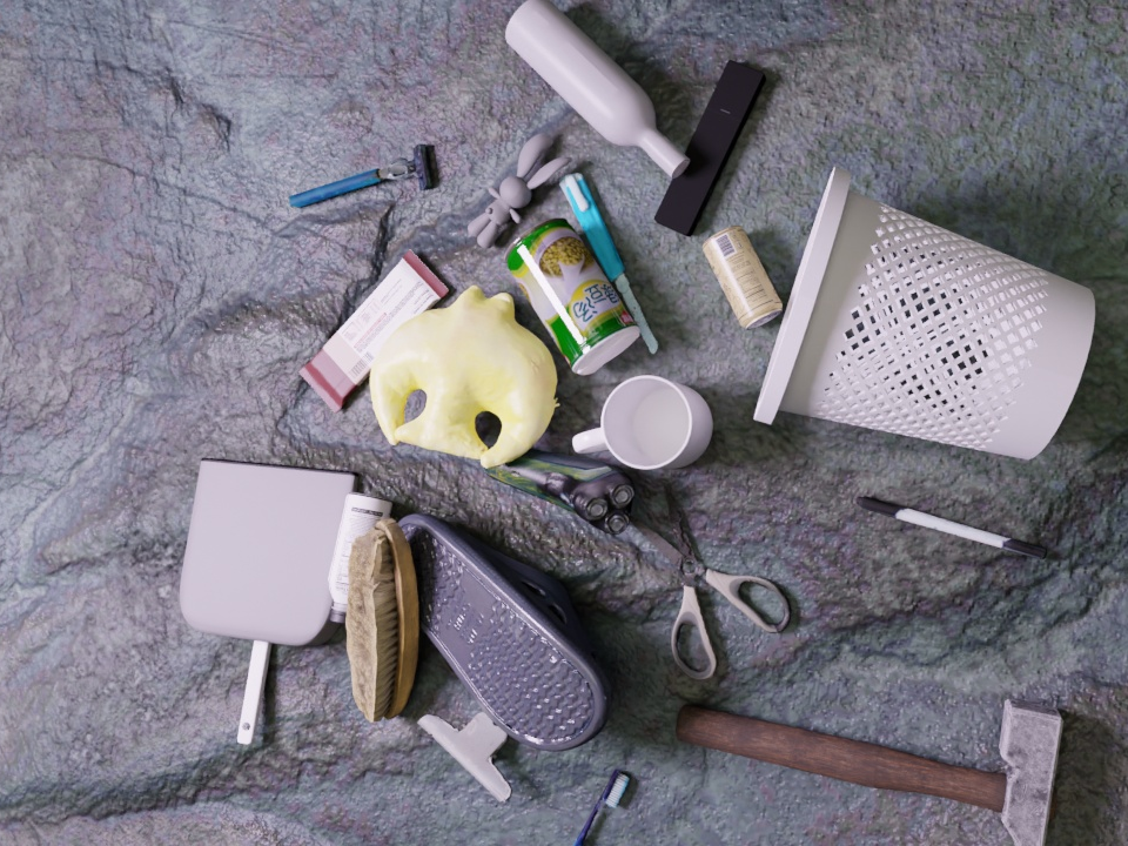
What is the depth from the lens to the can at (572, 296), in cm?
91.8
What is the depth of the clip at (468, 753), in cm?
95.1
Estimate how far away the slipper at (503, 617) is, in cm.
92.6
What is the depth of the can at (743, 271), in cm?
89.7
